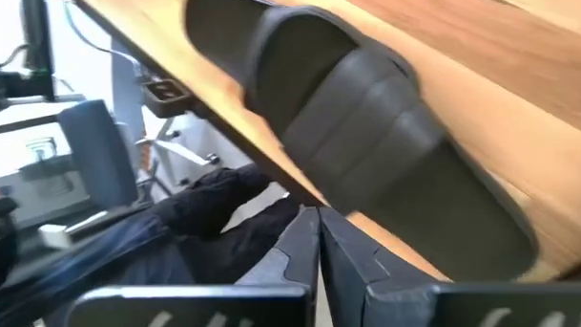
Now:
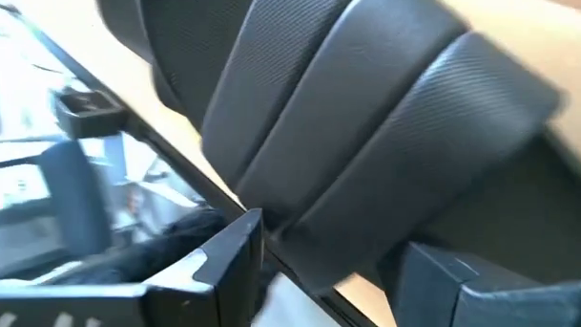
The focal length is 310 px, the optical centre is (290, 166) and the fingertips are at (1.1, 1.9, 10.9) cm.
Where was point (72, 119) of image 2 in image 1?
[160, 104]
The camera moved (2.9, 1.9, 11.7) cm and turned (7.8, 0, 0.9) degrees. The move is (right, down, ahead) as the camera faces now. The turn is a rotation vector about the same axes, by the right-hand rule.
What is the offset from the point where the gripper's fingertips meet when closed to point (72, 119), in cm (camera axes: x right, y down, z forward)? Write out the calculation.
Same point in image 1: (160, 104)
Lens distortion: small
Without the rotation = (160, 104) rotated by (-7.8, 0, -0.9) degrees = (162, 149)
Parallax in x = 162 - 72 = 90 px
Pixels from centre = 162 - 290 = -128 px
Depth = (focal length * move right - pixels from centre * move ahead) / parallax = (310 * 2.9 - (-128) * 11.7) / 90 = (899 - (-1497.6)) / 90 = 2396.6 / 90 = 26.6 cm
Right of the camera ~ -18.9 cm
Down from the camera ~ -4.2 cm
Offset = (right, down, depth) - fingertips = (-18.9, -4.2, 26.6) - (1.1, 1.9, 10.9) = (-20.0, -6.1, 15.7) cm
Between the fingers? no
